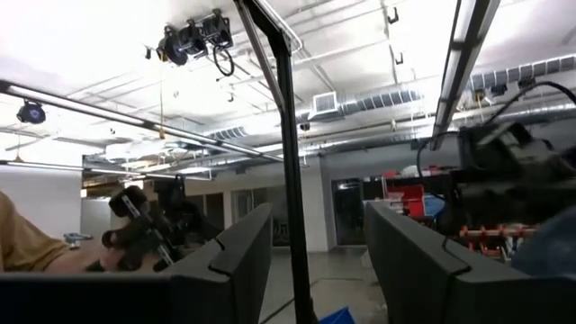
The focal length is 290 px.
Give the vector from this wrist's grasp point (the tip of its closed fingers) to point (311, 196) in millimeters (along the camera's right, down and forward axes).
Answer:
(452, 658, 5870)

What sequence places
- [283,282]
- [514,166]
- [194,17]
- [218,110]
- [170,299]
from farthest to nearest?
[283,282], [218,110], [194,17], [514,166], [170,299]

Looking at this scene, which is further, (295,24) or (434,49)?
(434,49)

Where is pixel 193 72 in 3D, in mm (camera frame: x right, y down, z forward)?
(-1143, -1094, 3450)

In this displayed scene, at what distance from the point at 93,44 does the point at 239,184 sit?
3651mm

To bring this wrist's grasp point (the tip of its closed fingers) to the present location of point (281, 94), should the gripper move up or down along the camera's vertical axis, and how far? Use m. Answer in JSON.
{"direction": "up", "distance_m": 0.214}

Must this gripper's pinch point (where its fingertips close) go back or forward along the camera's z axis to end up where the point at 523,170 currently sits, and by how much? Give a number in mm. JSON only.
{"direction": "forward", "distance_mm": 228}

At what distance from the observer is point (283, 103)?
0.821m

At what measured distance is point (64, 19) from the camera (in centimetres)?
245.0

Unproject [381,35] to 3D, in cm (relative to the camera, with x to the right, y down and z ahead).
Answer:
(102.3, -143.1, 320.7)

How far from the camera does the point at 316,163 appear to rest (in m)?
6.029

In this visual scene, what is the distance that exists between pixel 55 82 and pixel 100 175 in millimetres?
2931

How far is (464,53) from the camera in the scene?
2.023 metres

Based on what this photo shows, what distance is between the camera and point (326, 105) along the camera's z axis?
14.140 feet

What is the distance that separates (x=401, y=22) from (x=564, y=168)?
10.475 feet

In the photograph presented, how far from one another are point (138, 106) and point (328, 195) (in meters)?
3.756

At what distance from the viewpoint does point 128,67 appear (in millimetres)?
3229

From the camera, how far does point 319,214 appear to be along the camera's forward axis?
591.6 cm

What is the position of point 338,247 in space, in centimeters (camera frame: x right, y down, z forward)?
(99.6, 169.5, 582.5)

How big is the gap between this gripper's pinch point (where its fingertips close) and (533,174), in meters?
0.349

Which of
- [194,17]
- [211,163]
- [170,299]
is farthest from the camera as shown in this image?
[211,163]

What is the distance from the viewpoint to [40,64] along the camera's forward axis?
116.53 inches

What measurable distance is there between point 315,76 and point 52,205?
5097mm

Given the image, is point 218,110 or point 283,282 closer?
point 218,110

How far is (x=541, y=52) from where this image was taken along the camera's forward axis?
345.2 centimetres

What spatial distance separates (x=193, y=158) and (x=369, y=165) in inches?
140.36

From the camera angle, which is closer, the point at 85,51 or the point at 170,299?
the point at 170,299
